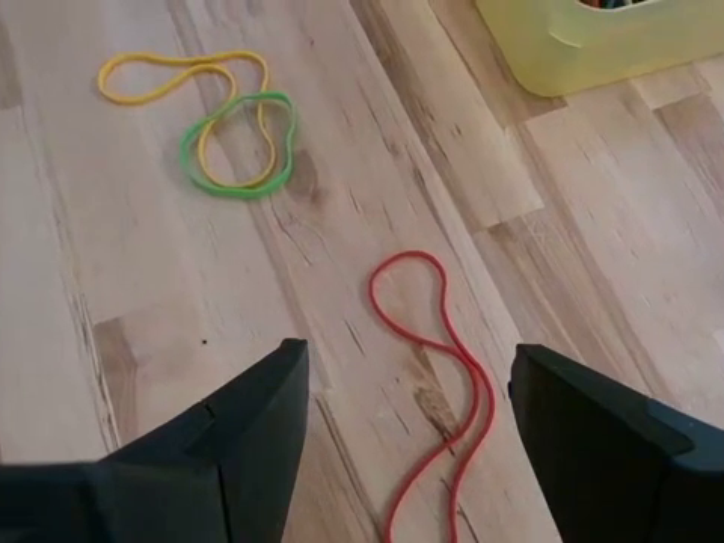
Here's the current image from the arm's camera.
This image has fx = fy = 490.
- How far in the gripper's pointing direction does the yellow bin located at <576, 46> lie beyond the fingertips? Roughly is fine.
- 15 cm
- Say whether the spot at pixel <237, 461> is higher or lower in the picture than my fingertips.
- lower
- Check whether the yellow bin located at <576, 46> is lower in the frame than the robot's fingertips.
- no
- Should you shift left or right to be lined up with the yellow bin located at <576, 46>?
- right
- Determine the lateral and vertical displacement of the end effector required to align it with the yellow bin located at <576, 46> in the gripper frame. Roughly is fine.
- 8 cm right / 7 cm up
